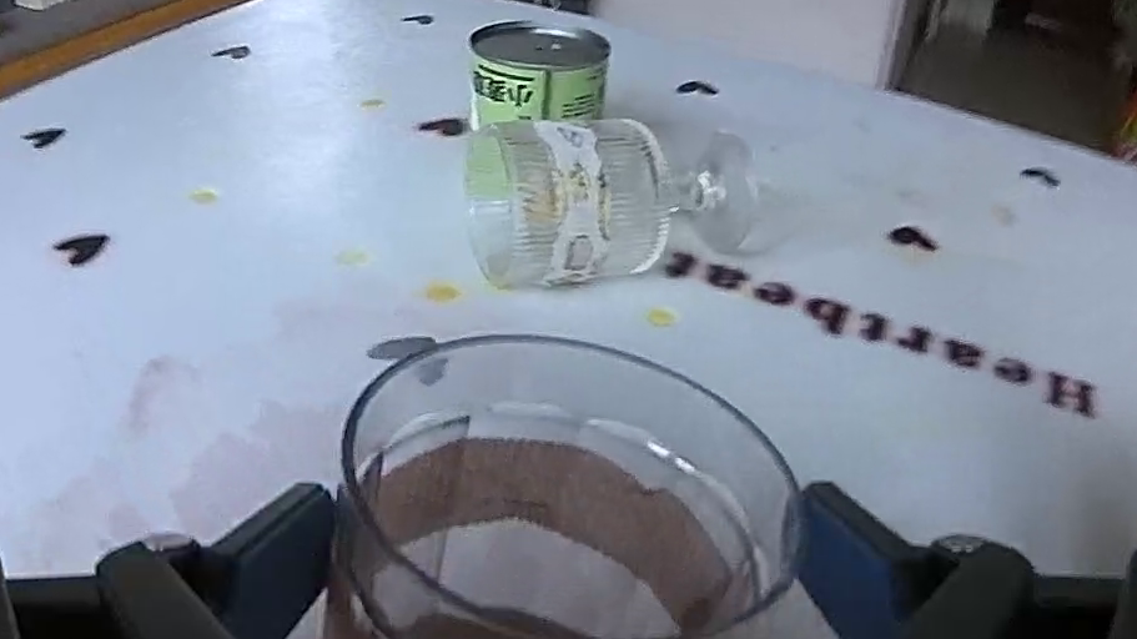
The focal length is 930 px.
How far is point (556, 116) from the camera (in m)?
0.461
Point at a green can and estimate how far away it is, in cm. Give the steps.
Pixel: (541, 74)
Edges: (471, 76), (607, 74)
Size in pixels = √((607 − 471)² + (76 − 74)²) = 136 px
True size ≈ 6.9 cm
Distance = focal length × true size / size in pixels = 930 × 6.9 / 136 = 47.2 cm
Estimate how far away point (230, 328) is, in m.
0.385
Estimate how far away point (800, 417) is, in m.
0.364
